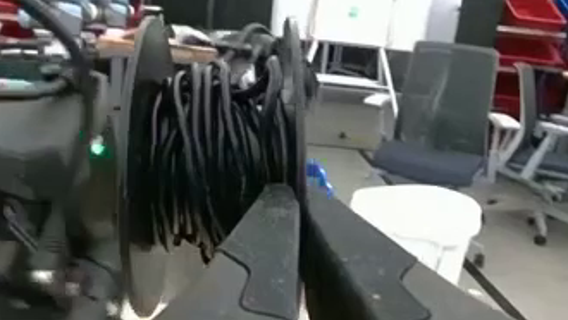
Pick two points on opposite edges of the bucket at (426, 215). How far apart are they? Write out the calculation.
True size ≈ 34.9 cm
Opposite edges: (379, 186), (468, 245)
Size in pixels = √((468 − 379)² + (245 − 186)²) = 107 px
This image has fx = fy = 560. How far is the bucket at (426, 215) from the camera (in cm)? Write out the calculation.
Distance from the camera = focal length × true size ÷ size in pixels = 560 × 34.9 ÷ 107 = 182.7 cm
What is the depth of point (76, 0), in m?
2.541
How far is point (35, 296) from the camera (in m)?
0.257
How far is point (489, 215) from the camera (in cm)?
369.6
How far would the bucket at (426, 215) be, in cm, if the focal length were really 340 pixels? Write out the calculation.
Distance from the camera = focal length × true size ÷ size in pixels = 340 × 34.9 ÷ 107 = 110.9 cm
